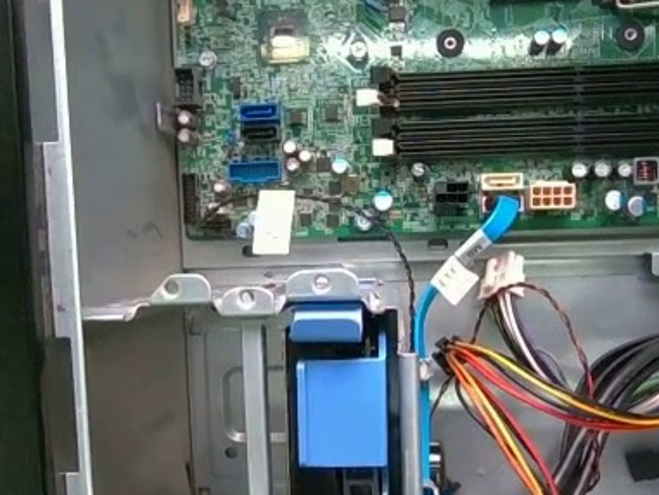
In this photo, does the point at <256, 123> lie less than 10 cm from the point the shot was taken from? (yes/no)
no
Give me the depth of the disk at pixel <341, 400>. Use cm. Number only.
16.1
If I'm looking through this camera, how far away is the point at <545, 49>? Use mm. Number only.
293
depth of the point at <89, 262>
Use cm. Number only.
22.5
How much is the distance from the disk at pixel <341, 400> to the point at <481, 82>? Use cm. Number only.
17.8
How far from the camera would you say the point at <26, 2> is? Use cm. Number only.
15.7
